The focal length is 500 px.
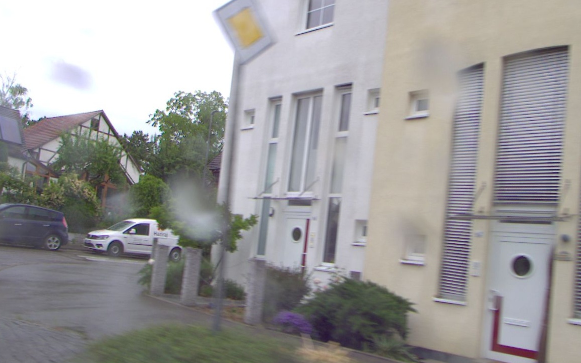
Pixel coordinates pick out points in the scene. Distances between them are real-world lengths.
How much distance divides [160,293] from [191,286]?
1.18 m

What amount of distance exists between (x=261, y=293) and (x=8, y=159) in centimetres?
2387

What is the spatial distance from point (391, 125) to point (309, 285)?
11.0 ft

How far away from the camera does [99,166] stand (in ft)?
88.2

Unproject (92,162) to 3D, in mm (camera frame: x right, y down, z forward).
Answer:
(-11406, -1023, 28960)

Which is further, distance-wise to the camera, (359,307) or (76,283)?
(76,283)

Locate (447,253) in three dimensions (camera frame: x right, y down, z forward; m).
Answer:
(2.76, 1.23, 8.65)

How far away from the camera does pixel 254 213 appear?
12.7 metres

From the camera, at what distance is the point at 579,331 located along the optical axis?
704cm

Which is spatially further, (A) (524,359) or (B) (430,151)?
(B) (430,151)

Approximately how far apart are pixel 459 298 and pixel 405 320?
138cm

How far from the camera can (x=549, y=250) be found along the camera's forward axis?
25.2 feet

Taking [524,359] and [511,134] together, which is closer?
[524,359]

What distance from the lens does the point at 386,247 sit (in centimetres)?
935

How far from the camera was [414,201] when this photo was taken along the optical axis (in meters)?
9.15

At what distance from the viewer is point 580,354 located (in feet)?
22.9

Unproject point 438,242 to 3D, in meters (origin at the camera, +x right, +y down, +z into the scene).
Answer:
(2.61, 1.03, 8.69)

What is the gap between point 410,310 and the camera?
808 centimetres

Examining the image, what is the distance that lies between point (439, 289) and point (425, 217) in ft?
4.15

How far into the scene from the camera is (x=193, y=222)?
1215 cm

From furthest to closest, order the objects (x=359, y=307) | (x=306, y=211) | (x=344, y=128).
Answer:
1. (x=344, y=128)
2. (x=306, y=211)
3. (x=359, y=307)

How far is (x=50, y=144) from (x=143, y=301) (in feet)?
109

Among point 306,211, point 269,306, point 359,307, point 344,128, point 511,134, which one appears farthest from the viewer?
point 344,128
